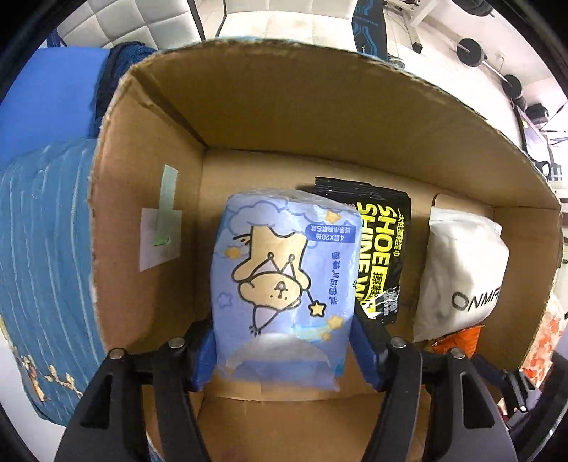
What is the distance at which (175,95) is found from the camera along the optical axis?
70 millimetres

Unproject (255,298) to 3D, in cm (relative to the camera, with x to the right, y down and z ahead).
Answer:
(-1.3, 2.4, 8.8)

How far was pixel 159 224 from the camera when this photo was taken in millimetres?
98

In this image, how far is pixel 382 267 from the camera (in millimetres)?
144

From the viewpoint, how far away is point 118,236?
6.6 cm

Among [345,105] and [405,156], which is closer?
[345,105]

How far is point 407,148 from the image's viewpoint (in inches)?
4.16

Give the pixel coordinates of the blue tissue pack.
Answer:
(284, 273)

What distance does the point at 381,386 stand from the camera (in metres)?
0.060

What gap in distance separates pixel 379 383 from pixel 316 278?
0.167 ft

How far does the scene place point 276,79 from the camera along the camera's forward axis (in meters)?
0.066

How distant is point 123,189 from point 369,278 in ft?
0.496

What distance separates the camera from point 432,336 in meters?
0.137

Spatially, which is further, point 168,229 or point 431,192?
point 431,192

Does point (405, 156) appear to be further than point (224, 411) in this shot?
No

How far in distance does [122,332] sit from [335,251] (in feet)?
0.330

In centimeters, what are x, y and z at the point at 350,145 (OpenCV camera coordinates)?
(3.9, -5.6, 11.8)

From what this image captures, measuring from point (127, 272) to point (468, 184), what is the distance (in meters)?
0.234

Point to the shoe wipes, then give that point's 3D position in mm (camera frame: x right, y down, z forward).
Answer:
[382, 248], at (67, 7, 141)
